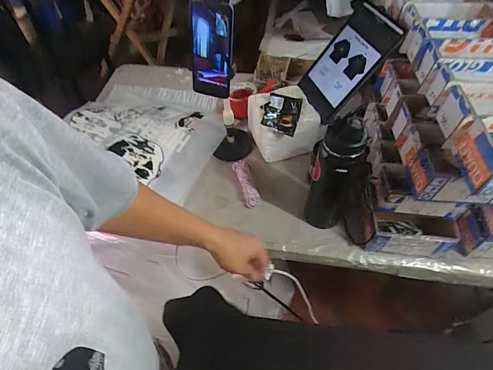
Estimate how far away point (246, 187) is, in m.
0.780
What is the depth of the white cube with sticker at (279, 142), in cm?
84.2
